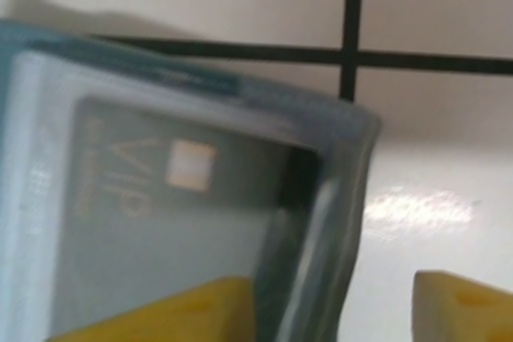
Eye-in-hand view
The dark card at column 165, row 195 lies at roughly 12.2 cm from the camera.
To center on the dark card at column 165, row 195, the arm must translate left.
